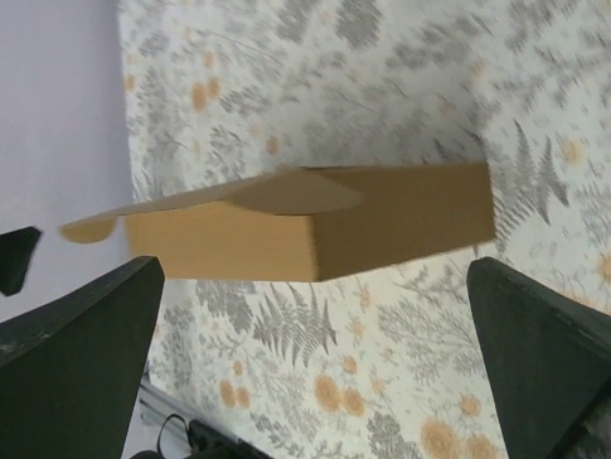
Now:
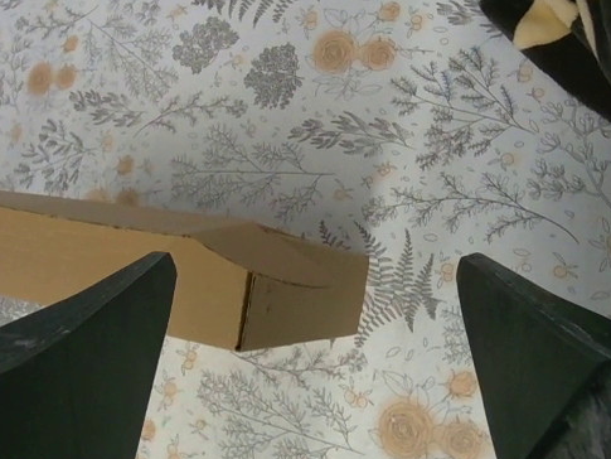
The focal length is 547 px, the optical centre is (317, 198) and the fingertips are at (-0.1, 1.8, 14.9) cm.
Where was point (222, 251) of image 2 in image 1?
[249, 204]
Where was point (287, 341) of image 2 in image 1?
[378, 263]
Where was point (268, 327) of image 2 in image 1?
[350, 256]
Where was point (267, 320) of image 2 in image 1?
[346, 250]
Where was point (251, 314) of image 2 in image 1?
[323, 248]
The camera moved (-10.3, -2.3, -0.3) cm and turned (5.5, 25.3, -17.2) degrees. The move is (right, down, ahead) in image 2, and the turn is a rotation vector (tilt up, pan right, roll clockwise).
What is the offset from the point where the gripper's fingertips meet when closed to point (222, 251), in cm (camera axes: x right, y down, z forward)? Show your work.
In image 1: (249, 204)
Lens distortion: small
With the camera's turn undone = (249, 204) rotated by (-5.5, -25.3, 17.2) degrees = (-34, 197)
Disparity in x = -34 − 222 = -256 px
Pixels from centre = -34 − 317 = -351 px
Depth = (focal length × move right − pixels from centre × move ahead) ÷ disparity = (547 × (-10.3) − (-351) × (-0.3)) ÷ (-256) = (-5634.1 − 105.3) ÷ (-256) = -5739.4 ÷ (-256) = 22.4 cm
Right of the camera = (x − centre x) × depth ÷ focal length = (222 − 317) × 22.4 ÷ 547 = -3.9 cm
Down from the camera = (y − centre y) × depth ÷ focal length = (251 − 198) × 22.4 ÷ 547 = 2.2 cm
From the fingertips = (right, down, depth) − fingertips = (-3.9, 2.2, 22.4) − (-0.1, 1.8, 14.9) = (-3.8, 0.4, 7.5) cm
Between the fingers? no
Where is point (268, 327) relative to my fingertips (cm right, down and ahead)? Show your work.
In image 1: (350, 256)
Lens distortion: small
With the camera's turn undone = (350, 256) rotated by (-5.5, -25.3, 17.2) degrees = (70, 286)
Disparity in x = 70 − 268 = -198 px
Pixels from centre = 70 − 317 = -247 px
Depth = (focal length × move right − pixels from centre × move ahead) ÷ disparity = (547 × (-10.3) − (-247) × (-0.3)) ÷ (-198) = (-5634.1 − 74.1) ÷ (-198) = -5708.2 ÷ (-198) = 28.8 cm
Right of the camera = (x − centre x) × depth ÷ focal length = (268 − 317) × 28.8 ÷ 547 = -2.6 cm
Down from the camera = (y − centre y) × depth ÷ focal length = (327 − 198) × 28.8 ÷ 547 = 6.8 cm
From the fingertips = (right, down, depth) − fingertips = (-2.6, 6.8, 28.8) − (-0.1, 1.8, 14.9) = (-2.5, 5.0, 13.9) cm
Between the fingers? no
